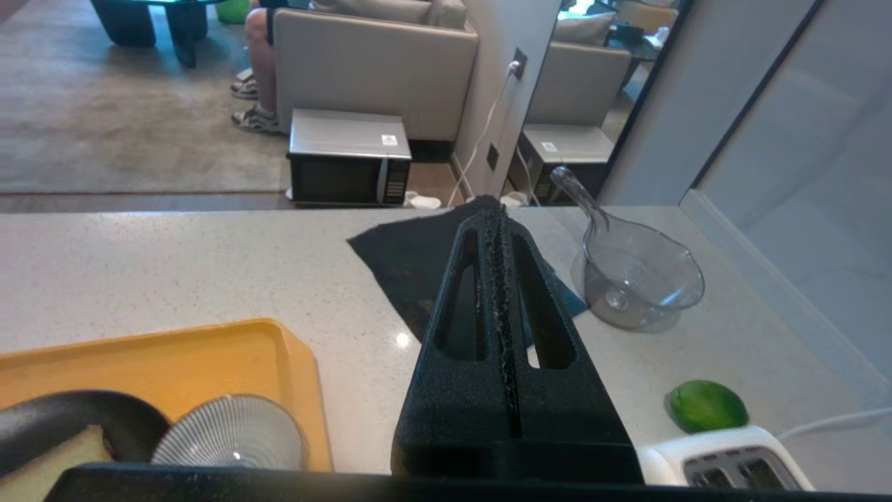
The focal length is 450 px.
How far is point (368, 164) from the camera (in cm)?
184.0
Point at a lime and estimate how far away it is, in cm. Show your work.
Location: (707, 404)
Endpoints: (668, 410), (741, 400)
Size in the image = √((741 - 668)² + (410 - 400)²) = 74 px
Physical size ≈ 8.3 cm
Depth = focal length × physical size / size in the image = 450 × 8.3 / 74 = 50.5 cm
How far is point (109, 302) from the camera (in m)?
0.513
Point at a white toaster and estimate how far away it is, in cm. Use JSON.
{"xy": [725, 464], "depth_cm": 33.9}
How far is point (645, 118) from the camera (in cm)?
103.1
